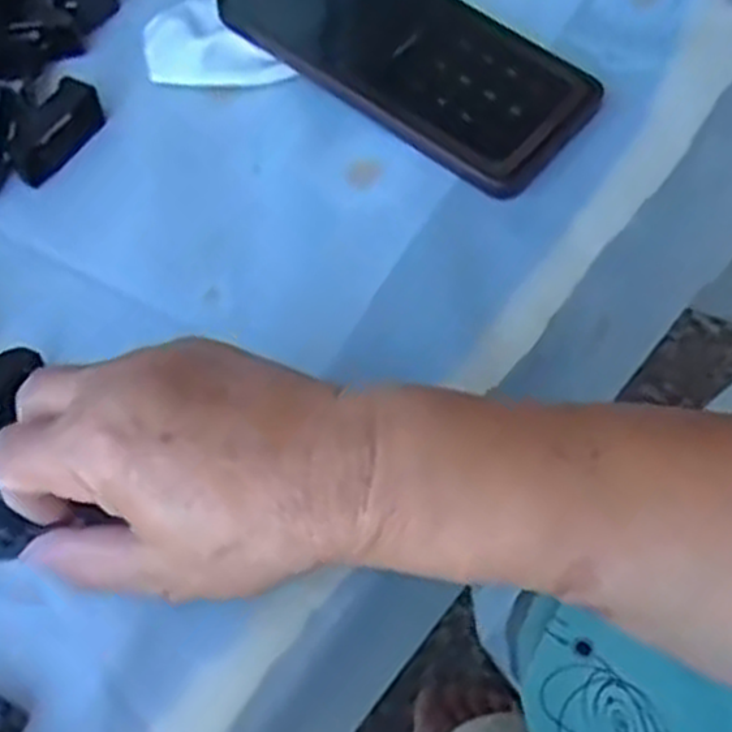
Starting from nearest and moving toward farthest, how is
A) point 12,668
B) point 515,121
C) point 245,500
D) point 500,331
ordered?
point 245,500 < point 12,668 < point 500,331 < point 515,121

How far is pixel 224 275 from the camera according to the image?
40.6 cm

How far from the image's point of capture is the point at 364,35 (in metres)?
0.46

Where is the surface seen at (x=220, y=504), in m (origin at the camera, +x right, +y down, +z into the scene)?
(-0.041, 0.039, 0.282)

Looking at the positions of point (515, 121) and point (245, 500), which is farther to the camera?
point (515, 121)

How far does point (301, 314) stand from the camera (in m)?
0.39

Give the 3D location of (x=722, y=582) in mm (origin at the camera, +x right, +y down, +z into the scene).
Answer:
(101, 61, 288)

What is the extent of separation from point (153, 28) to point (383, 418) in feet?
0.86

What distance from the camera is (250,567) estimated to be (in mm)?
289

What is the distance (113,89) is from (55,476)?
232 mm

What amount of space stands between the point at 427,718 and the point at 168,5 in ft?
1.76

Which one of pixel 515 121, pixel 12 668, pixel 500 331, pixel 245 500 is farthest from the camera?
pixel 515 121

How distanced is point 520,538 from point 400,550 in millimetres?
34

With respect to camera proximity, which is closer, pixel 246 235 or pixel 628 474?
pixel 628 474

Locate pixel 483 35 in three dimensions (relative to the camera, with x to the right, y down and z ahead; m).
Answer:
(0.052, -0.147, 0.458)

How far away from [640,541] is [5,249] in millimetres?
276

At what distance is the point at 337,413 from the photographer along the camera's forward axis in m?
0.30

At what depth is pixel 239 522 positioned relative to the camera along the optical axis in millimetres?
284

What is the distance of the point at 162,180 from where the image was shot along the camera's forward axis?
0.44m

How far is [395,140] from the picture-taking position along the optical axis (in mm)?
437

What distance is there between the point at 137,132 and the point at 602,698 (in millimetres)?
305

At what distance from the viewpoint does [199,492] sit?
281mm
